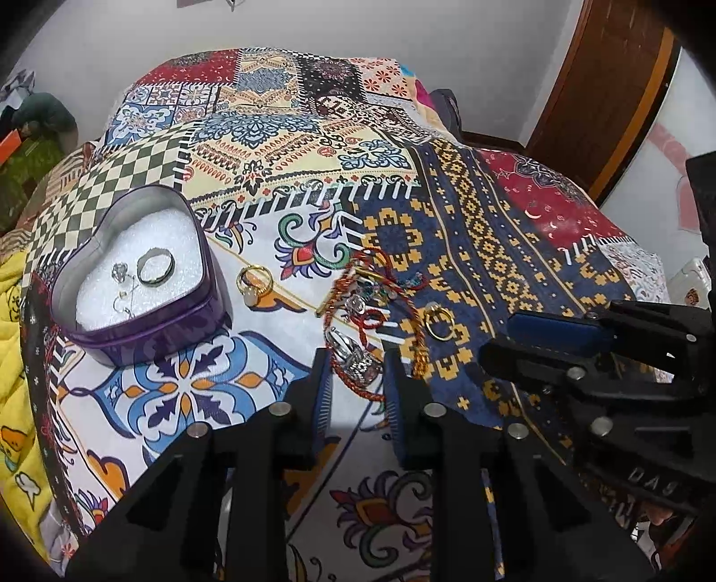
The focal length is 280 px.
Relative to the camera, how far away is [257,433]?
2.56 inches

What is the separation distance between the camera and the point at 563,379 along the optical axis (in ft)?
0.253

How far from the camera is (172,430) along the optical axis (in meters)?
0.084

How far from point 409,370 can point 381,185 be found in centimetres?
11.8

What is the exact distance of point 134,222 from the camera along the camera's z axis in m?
0.124

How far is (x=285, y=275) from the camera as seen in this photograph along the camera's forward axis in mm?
147

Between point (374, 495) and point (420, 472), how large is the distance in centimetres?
2.2

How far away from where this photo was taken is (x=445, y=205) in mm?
188

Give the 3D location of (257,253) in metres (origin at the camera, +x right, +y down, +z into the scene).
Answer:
(-0.059, -0.021, 0.152)

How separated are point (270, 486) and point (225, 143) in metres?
0.214

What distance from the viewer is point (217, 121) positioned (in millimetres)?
194

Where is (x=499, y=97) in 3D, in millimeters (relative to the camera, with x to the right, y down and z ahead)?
(951, -1293, 1347)

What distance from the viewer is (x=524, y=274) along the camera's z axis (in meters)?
0.172

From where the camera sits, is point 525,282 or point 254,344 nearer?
point 254,344

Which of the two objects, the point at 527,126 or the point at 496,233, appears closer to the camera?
the point at 496,233

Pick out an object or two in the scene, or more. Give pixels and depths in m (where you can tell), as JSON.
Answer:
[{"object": "heart-shaped purple tin", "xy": [134, 269], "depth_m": 0.104}, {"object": "patchwork bedspread", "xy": [492, 251], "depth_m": 0.186}, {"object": "pale stone", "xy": [255, 282], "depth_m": 0.141}, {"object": "yellow blanket", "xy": [14, 358]}]

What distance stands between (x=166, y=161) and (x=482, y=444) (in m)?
0.251

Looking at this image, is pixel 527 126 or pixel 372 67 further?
pixel 527 126
